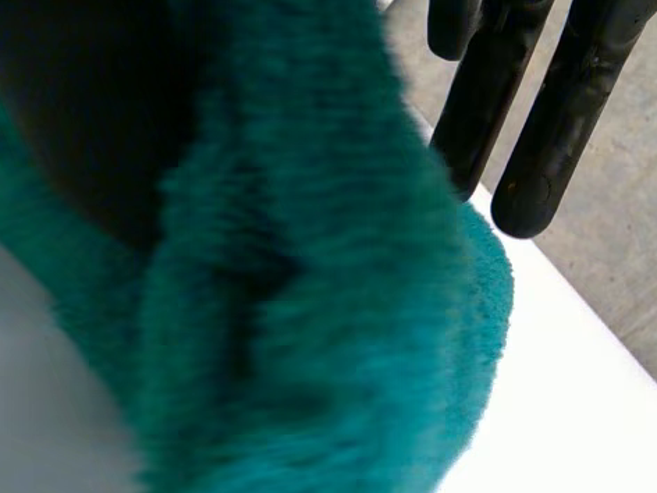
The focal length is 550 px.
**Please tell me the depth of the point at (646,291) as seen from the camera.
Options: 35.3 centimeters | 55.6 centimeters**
55.6 centimeters

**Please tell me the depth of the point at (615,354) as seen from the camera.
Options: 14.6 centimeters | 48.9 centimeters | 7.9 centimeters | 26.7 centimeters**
48.9 centimeters

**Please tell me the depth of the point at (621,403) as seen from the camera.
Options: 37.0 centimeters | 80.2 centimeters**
37.0 centimeters

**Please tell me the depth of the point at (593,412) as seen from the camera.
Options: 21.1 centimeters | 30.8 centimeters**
30.8 centimeters

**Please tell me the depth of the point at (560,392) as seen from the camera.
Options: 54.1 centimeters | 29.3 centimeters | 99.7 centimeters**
29.3 centimeters

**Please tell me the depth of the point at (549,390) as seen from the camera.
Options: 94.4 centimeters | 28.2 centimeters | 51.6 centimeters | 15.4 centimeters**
28.2 centimeters

